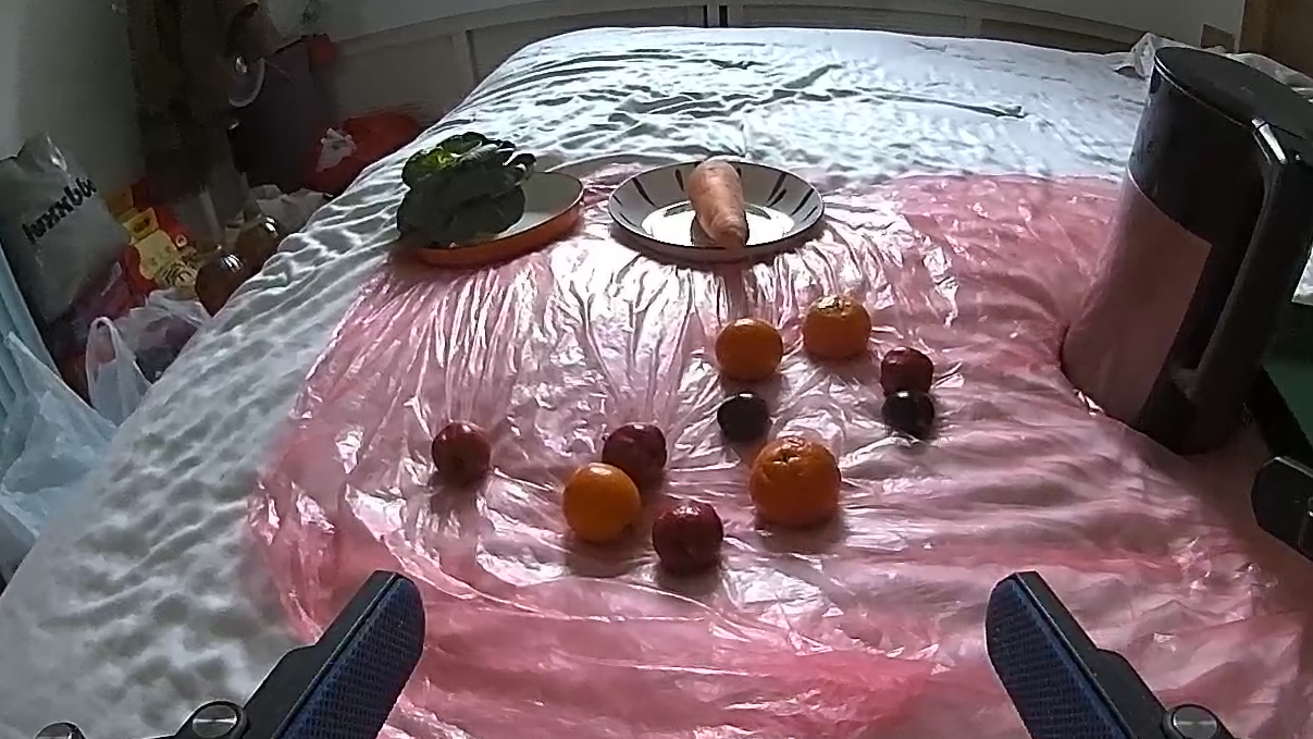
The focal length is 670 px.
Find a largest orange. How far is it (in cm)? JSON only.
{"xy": [794, 481], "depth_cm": 30.8}
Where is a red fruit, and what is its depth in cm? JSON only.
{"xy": [688, 534], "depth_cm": 29.4}
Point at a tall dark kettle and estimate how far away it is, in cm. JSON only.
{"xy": [1202, 238], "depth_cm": 27.9}
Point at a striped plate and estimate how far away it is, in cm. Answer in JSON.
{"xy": [657, 214], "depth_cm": 62.3}
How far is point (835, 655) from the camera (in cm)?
24.0
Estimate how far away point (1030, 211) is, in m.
0.566
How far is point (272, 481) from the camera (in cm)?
32.9
